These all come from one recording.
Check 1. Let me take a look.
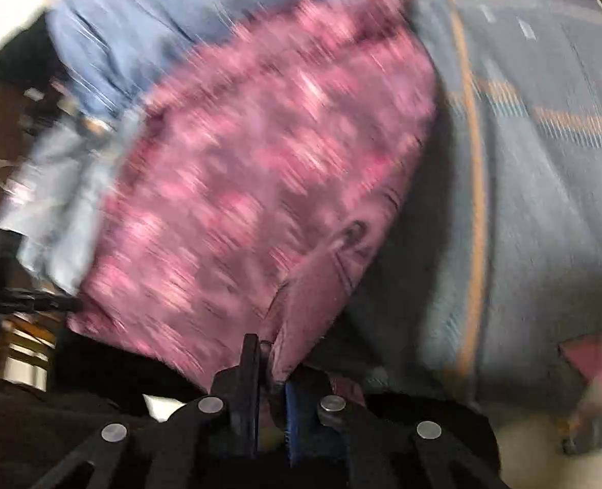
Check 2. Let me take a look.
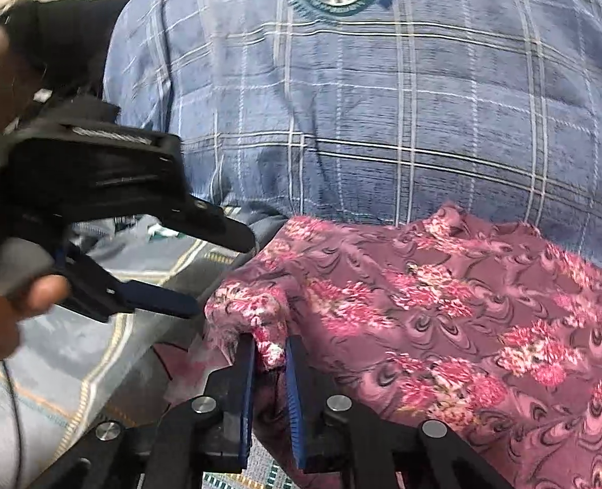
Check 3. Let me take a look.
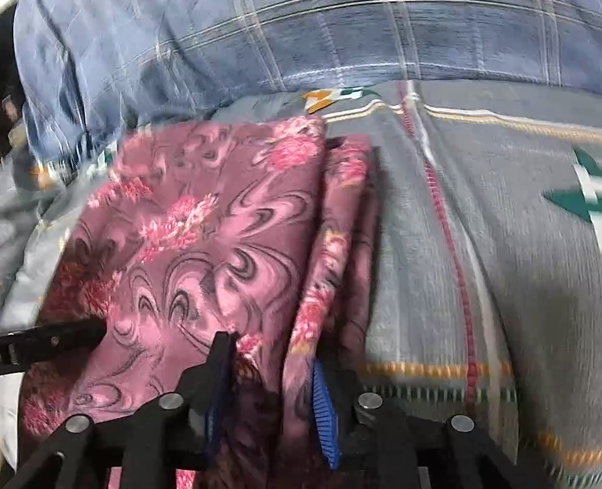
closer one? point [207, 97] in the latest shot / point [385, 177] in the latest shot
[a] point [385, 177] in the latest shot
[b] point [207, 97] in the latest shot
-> a
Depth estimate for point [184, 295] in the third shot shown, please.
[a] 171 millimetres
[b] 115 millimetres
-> b
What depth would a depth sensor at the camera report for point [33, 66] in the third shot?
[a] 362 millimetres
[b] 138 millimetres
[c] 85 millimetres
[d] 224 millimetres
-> a
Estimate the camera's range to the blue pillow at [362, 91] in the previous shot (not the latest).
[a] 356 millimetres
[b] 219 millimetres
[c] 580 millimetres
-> a
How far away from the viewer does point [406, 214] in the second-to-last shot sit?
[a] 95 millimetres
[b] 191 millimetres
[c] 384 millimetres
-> c
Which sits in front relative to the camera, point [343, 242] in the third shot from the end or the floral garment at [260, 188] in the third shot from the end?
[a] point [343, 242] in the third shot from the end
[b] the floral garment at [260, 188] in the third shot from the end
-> a
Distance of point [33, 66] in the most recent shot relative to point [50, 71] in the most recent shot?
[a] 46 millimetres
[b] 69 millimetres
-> b
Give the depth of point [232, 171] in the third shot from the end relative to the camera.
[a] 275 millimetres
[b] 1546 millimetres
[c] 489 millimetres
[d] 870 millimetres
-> a
